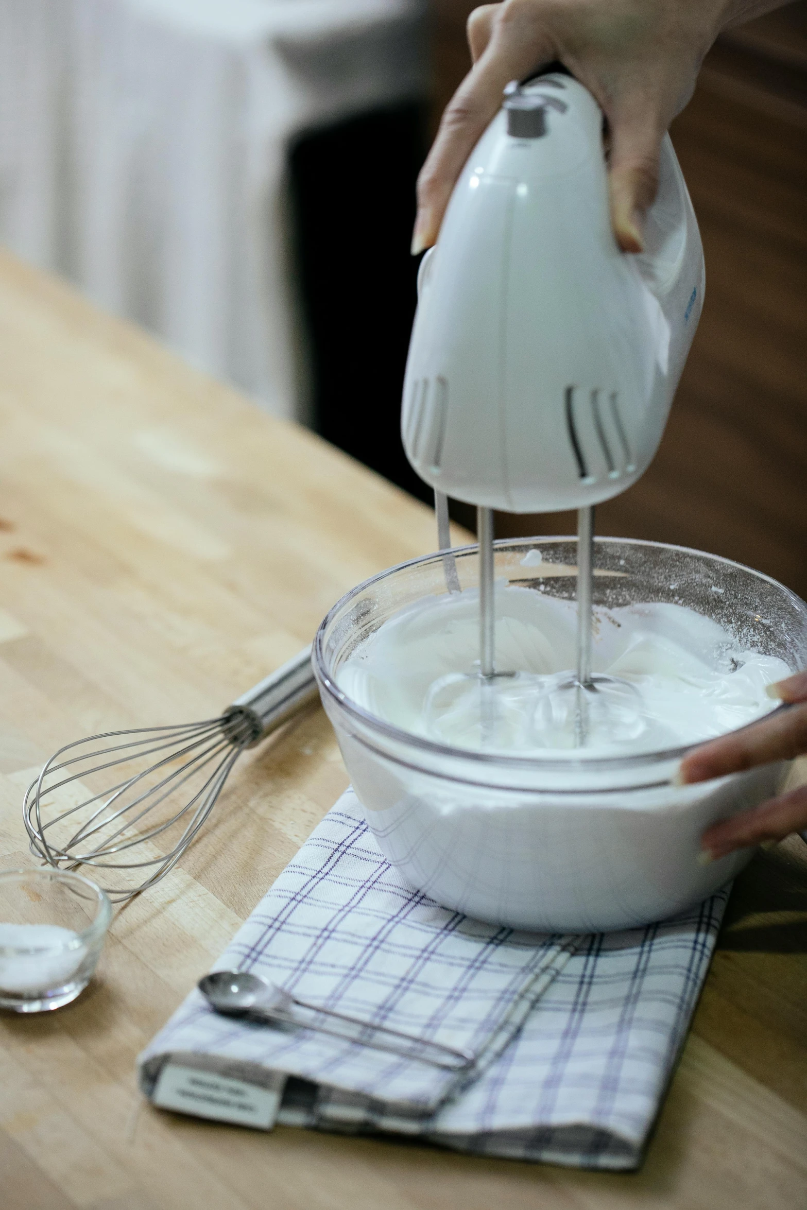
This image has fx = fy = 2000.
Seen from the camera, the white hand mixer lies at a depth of 751mm.
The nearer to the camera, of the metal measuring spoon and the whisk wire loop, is the metal measuring spoon.
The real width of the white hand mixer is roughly 105mm.
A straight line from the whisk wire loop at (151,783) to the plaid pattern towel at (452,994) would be 241mm long.
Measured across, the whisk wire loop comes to 66mm.
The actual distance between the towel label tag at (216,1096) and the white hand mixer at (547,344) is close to 324mm.
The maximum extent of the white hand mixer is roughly 254mm.
